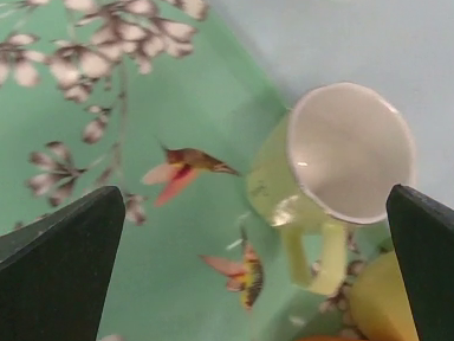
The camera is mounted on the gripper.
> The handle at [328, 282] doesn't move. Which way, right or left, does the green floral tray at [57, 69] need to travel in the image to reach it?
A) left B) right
B)
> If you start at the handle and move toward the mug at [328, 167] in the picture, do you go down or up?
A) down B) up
B)
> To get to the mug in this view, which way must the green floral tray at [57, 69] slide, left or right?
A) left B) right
B)
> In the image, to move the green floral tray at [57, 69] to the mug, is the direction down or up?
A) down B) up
A)
